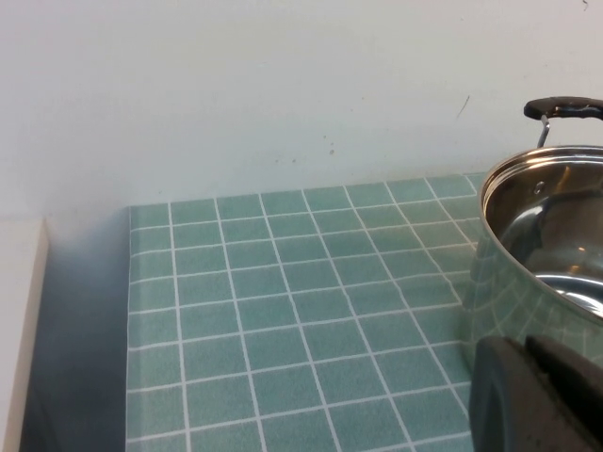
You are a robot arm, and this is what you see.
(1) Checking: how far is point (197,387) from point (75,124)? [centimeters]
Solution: Around 30.5 centimetres, point to point.
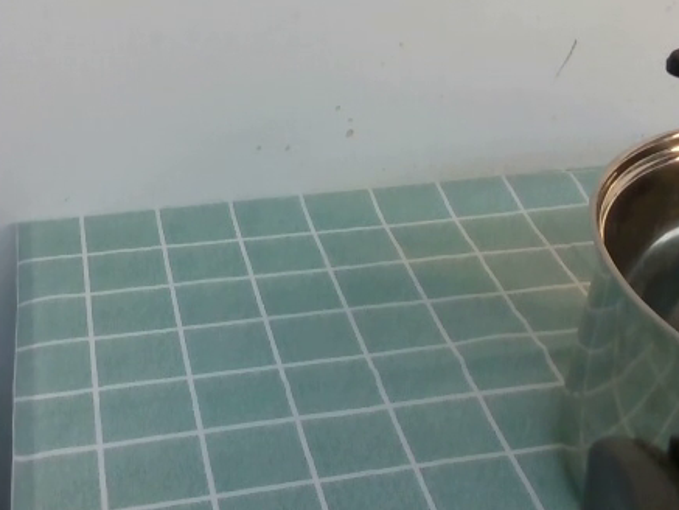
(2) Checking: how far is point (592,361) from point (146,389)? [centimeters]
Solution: Around 23.7 centimetres, point to point.
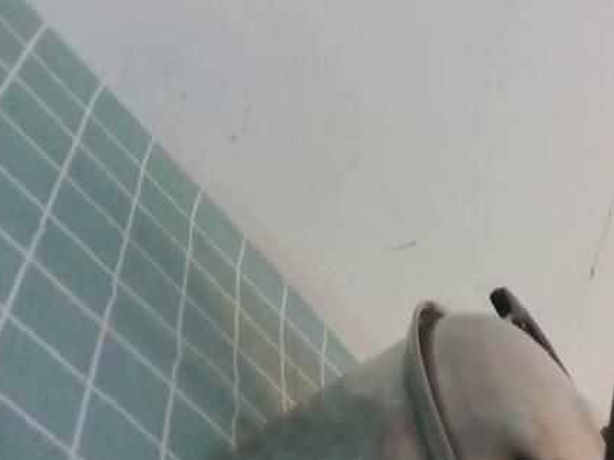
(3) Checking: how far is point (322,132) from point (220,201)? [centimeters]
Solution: Around 9.7 centimetres, point to point.
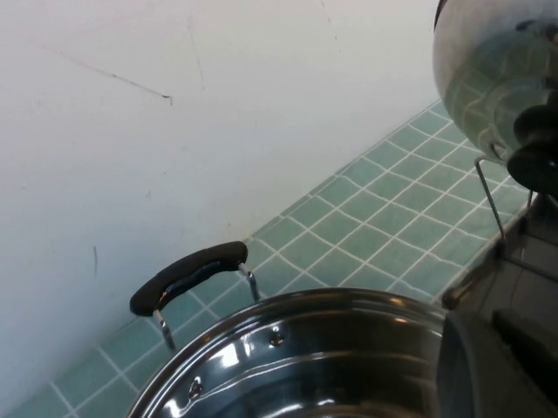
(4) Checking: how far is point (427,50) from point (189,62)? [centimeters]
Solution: Around 43.3 centimetres, point to point.
